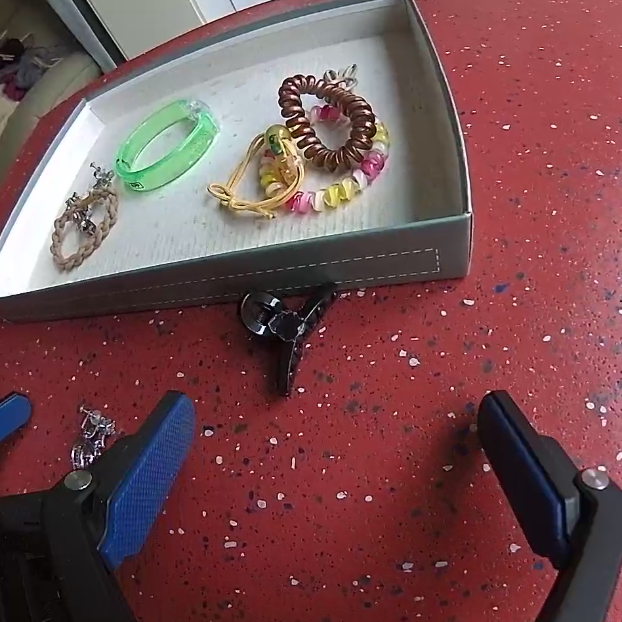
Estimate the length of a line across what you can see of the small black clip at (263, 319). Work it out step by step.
Physical size ~ 2.4 cm
Edge pixels: (240, 309), (303, 338)
Size in the image = sqrt((303 - 240)**2 + (338 - 309)**2) = 69 px
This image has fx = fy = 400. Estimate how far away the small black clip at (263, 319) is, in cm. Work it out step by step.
Depth = focal length * physical size / size in the image = 400 * 2.4 / 69 = 13.9 cm
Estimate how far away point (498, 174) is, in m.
0.16
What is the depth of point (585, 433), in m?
0.10
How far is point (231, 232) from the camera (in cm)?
18.3
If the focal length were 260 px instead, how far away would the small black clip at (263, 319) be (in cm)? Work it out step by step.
Depth = focal length * physical size / size in the image = 260 * 2.4 / 69 = 9.0 cm
